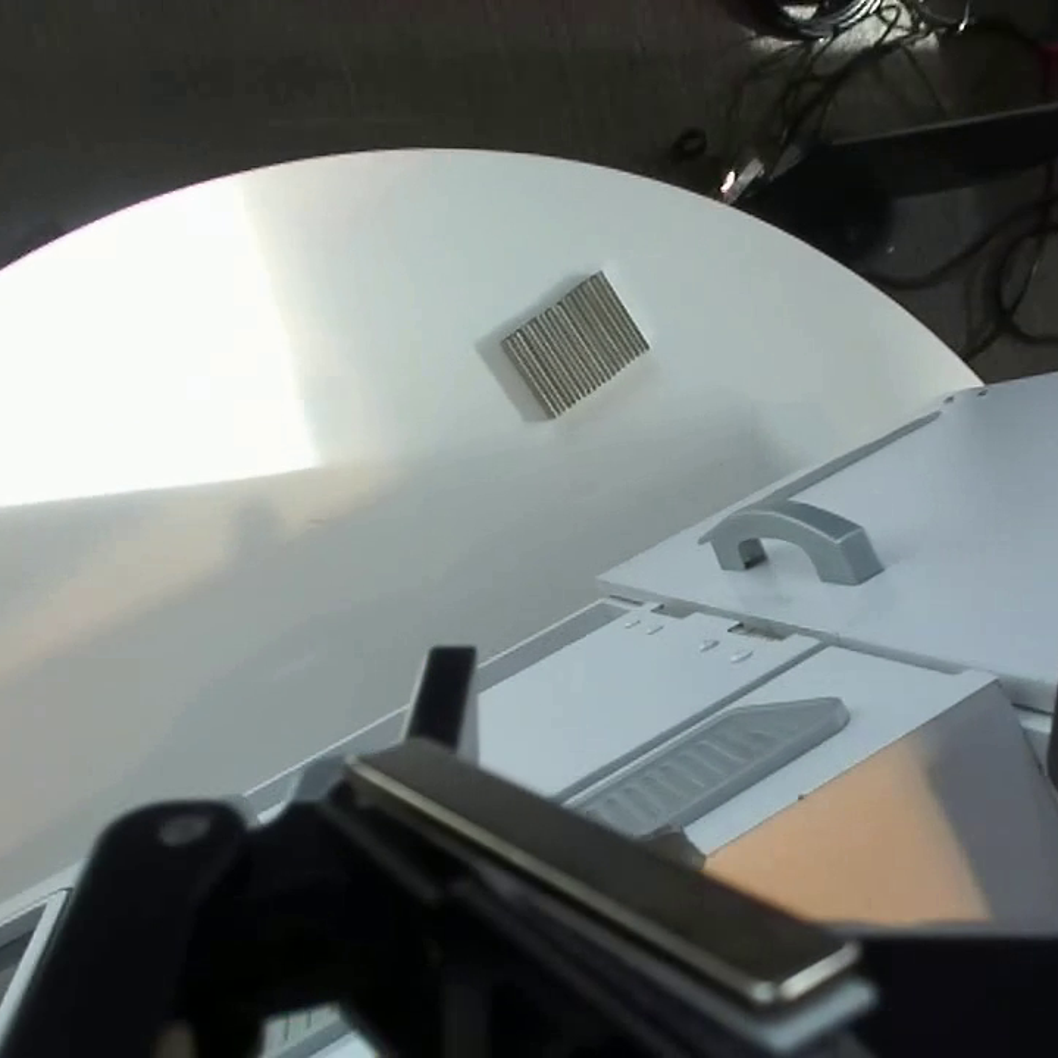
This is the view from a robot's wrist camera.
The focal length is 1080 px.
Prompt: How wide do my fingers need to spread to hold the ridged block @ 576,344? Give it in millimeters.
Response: 83 mm.

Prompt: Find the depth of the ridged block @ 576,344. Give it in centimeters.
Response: 68.2 cm.

